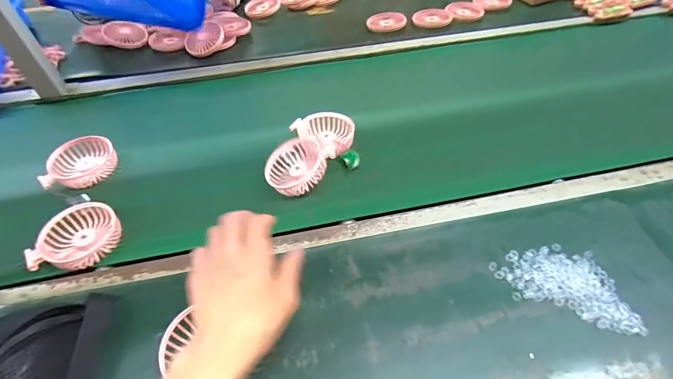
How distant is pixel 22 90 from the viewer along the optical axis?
2.269 feet

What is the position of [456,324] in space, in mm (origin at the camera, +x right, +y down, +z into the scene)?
(134, 150, 411)

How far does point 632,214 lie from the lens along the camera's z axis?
49.1 centimetres

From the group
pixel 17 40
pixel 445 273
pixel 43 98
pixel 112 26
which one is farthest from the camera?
pixel 112 26

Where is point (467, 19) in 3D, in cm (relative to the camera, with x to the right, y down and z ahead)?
(30.1, -38.9, 83.4)

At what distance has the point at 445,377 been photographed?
38.1cm

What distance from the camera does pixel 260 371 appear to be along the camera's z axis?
1.277 ft

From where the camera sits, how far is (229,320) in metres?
0.293

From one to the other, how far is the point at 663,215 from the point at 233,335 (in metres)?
0.569

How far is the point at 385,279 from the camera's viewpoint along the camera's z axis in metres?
0.441

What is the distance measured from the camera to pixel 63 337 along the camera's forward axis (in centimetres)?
36.9

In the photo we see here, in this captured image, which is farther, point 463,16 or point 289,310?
point 463,16

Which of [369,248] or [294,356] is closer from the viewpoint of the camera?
[294,356]

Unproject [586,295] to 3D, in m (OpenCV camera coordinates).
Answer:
(0.287, 0.122, 0.422)

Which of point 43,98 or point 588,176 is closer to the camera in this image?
point 588,176

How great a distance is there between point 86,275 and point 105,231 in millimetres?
58

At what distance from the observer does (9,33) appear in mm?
596

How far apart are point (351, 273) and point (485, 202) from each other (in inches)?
8.58

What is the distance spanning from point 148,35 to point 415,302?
30.50 inches

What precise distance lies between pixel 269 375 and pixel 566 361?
0.309 meters

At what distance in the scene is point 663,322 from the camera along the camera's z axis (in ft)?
1.342

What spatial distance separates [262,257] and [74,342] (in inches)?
8.84

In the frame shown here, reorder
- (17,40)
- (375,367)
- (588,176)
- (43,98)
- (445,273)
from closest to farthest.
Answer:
(375,367) < (445,273) < (588,176) < (17,40) < (43,98)
